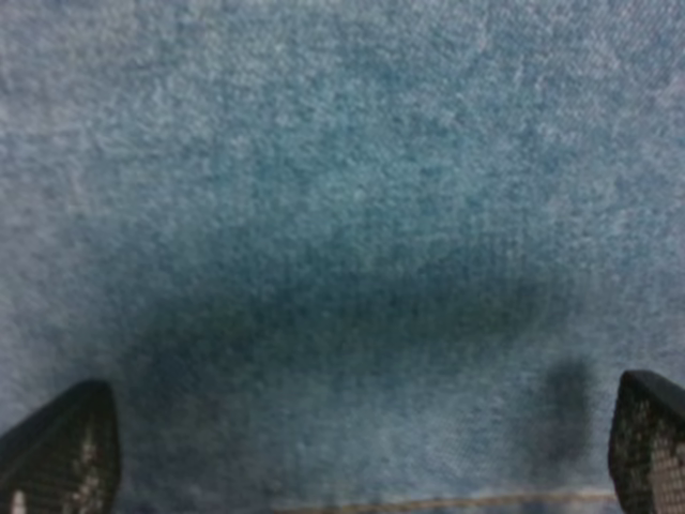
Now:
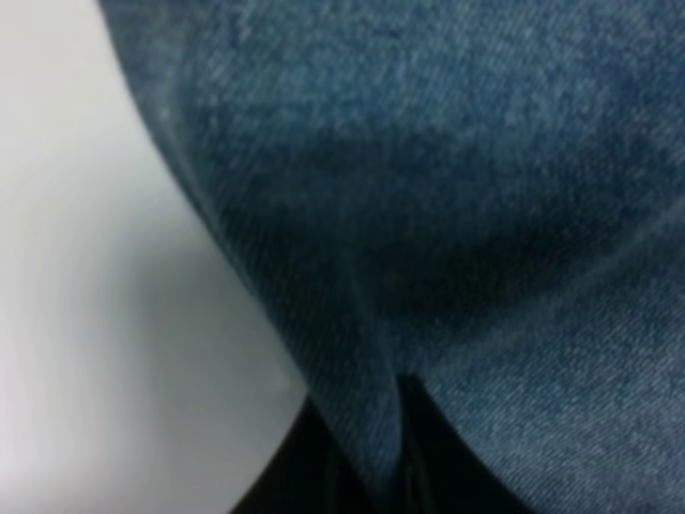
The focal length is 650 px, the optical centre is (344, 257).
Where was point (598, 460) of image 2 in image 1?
on the gripper
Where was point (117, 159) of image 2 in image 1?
out of view
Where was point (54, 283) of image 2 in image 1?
out of view
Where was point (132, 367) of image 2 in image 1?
out of view
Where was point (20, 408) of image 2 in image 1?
out of view
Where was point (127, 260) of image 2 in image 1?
out of view
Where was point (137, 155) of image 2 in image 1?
out of view
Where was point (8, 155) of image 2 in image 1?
out of view
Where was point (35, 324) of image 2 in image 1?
out of view
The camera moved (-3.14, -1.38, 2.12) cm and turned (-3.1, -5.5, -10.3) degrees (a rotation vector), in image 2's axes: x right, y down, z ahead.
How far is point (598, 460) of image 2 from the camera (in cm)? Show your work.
Same point in image 1: it moves with the camera, so can't triangulate
Depth by eye ≈ 9.2 cm
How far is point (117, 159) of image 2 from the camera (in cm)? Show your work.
Same point in image 1: out of view, so can't triangulate
Depth by eye ≈ 9.9 cm
